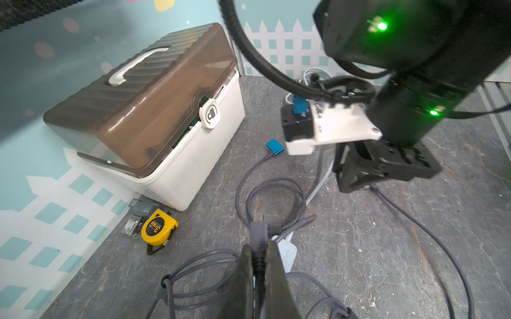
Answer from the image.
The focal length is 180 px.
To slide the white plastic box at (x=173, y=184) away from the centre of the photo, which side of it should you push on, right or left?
right
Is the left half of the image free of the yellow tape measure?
no
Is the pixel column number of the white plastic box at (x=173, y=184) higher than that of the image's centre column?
no
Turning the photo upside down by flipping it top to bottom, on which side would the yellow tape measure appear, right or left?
left
